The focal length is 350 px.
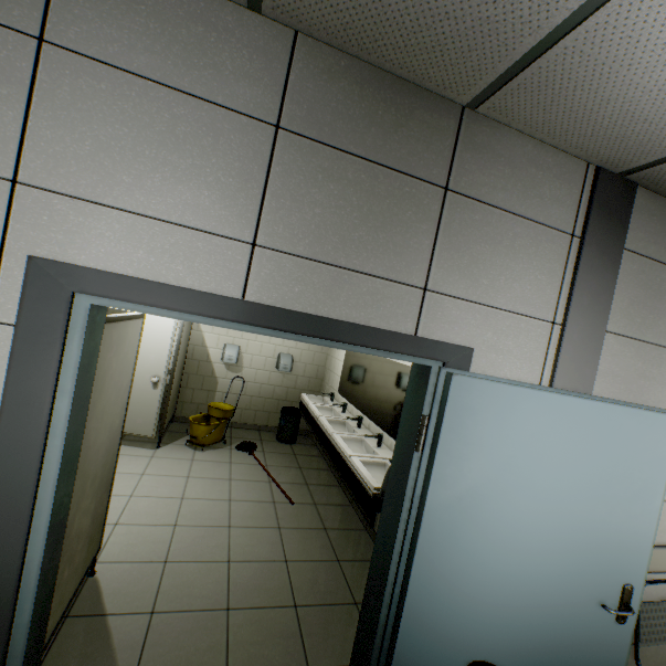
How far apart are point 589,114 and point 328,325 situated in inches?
57.7

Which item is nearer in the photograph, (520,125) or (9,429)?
(9,429)

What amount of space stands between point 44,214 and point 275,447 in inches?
202

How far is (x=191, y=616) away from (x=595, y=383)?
3038 millimetres

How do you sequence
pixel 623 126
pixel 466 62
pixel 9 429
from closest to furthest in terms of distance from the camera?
pixel 9 429, pixel 466 62, pixel 623 126

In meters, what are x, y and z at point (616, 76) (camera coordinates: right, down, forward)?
(1.07, -0.96, 1.31)

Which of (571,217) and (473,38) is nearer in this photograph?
(473,38)

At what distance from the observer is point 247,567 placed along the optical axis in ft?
9.91

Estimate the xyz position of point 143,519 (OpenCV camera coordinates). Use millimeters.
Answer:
(-1800, 1773, 3386)

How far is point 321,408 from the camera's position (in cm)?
514

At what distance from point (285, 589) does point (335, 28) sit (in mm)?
3593

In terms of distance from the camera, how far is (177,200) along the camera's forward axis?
138 centimetres

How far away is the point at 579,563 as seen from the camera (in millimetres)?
1854

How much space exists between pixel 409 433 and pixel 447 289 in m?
0.75

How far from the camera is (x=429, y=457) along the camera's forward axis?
171cm

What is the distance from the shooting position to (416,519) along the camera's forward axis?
1710 mm

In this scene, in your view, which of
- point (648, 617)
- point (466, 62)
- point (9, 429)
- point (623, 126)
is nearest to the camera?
point (9, 429)

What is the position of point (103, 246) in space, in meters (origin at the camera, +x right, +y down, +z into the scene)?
(-0.84, -0.32, 1.32)

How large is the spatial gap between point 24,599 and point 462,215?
94.4 inches

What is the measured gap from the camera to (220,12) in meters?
1.37

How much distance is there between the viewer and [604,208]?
1913 mm

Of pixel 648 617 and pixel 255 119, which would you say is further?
pixel 648 617

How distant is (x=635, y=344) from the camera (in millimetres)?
2094
